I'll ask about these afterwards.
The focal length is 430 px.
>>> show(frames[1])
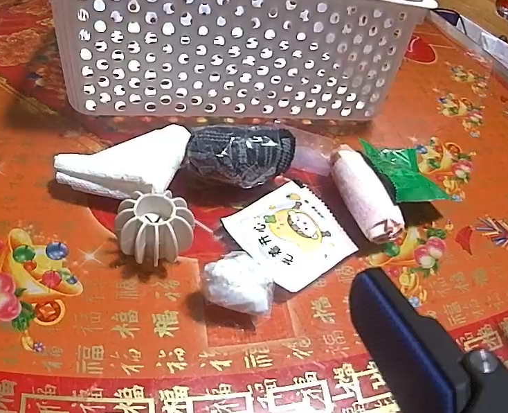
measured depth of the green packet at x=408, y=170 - 29.7 centimetres.
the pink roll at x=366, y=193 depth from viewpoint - 26.7 centimetres.
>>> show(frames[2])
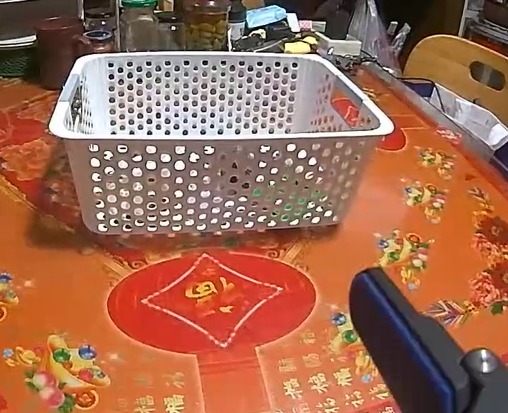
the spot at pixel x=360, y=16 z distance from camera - 105.9 centimetres.
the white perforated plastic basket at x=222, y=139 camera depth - 32.7 centimetres.
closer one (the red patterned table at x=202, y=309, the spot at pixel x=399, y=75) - The red patterned table at x=202, y=309.
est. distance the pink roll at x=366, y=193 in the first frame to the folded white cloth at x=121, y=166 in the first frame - 15.4 centimetres.
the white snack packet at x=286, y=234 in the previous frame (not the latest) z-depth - 25.2 centimetres.
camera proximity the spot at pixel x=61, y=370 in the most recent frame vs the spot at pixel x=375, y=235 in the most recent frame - The spot at pixel x=61, y=370 in the most recent frame.
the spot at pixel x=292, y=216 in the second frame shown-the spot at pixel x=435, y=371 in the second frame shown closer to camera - The spot at pixel x=435, y=371 in the second frame shown.
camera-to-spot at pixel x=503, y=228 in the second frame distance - 47.8 centimetres.
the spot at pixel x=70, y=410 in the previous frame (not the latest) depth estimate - 16.9 centimetres.
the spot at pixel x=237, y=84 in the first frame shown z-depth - 30.1 centimetres.
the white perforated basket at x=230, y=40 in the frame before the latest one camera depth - 26.8 centimetres.
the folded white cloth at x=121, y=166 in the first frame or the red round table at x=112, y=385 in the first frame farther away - The folded white cloth.
